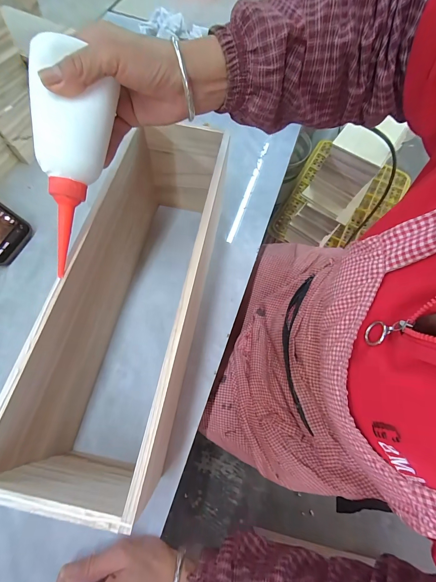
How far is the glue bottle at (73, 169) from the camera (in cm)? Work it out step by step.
Endpoints: (61, 34), (61, 277)
Actual size ~ 20.8 cm
Size in pixels = 277 - 34 = 243 px
Focal length ~ 270 px
Distance = focal length * actual size / size in pixels = 270 * 20.8 / 243 = 23.1 cm
